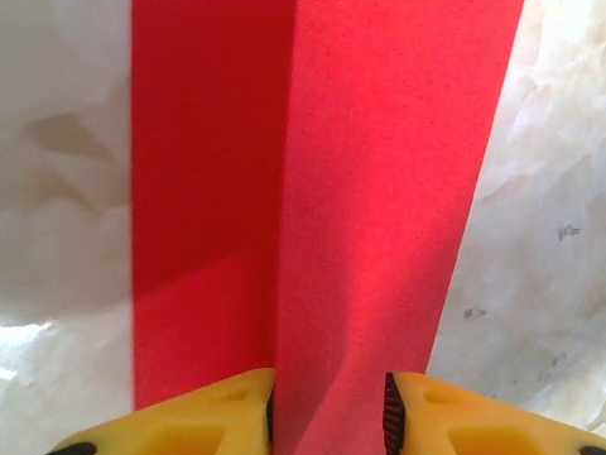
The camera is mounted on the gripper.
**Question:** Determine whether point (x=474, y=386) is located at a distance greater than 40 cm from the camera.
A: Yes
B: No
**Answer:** B

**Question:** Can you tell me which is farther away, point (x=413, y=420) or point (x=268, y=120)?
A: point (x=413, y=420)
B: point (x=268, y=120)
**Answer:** B

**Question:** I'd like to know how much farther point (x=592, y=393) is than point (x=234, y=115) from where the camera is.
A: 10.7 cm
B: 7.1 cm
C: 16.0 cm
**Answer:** C

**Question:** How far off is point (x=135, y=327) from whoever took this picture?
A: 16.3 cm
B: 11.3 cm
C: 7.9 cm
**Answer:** B

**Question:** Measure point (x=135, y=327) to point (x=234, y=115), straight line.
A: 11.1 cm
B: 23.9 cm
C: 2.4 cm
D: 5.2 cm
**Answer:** D

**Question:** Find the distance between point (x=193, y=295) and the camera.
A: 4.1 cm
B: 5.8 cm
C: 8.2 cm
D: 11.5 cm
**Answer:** D

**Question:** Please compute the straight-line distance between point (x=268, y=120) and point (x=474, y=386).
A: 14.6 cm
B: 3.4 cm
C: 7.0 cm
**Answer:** A

